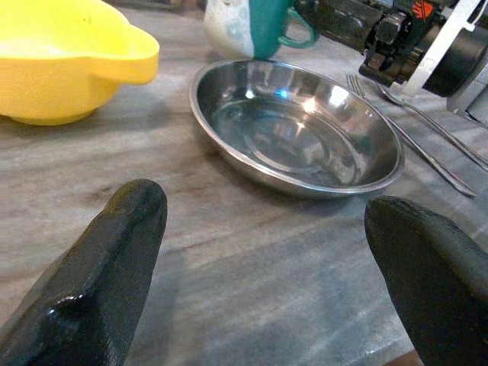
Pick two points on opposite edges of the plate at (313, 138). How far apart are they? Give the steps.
Actual span ≈ 15.2 cm
Opposite edges: (190, 89), (399, 172)
Apparent span = √((399 - 190)² + (172 - 89)²) = 225 px
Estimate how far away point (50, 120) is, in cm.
18.2
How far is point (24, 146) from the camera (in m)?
0.18
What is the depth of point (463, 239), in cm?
7.0
